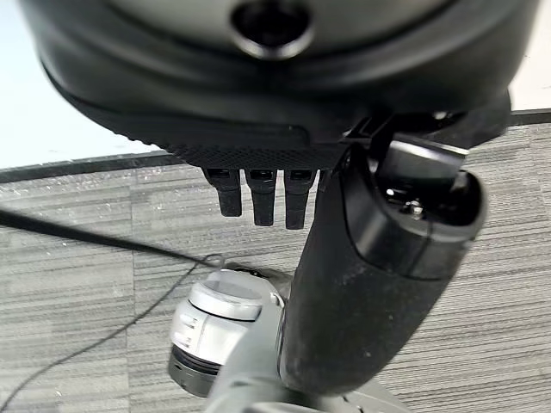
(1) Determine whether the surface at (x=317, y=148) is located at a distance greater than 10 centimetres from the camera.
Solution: no
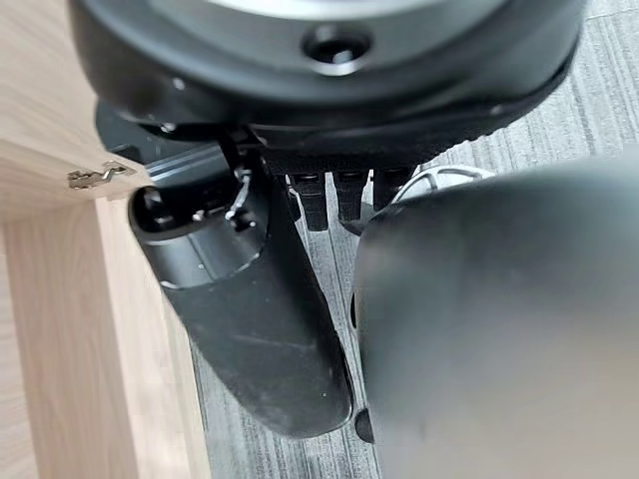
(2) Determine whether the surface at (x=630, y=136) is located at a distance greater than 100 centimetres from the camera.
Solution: no
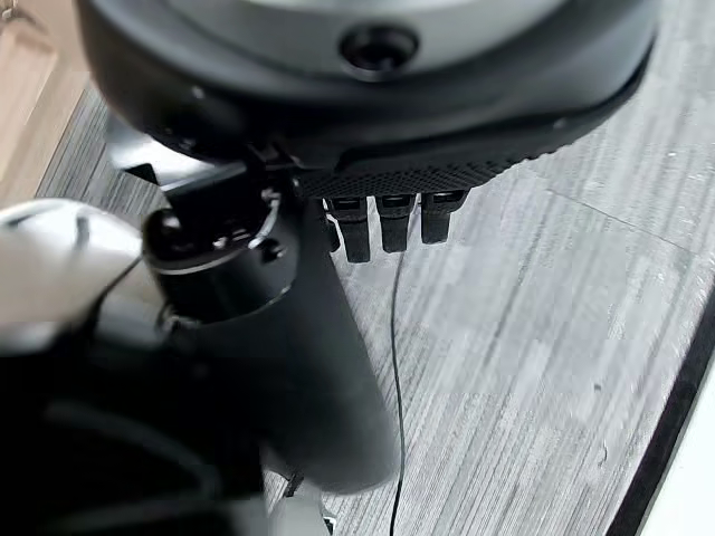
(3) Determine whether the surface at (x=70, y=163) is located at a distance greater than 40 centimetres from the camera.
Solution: yes
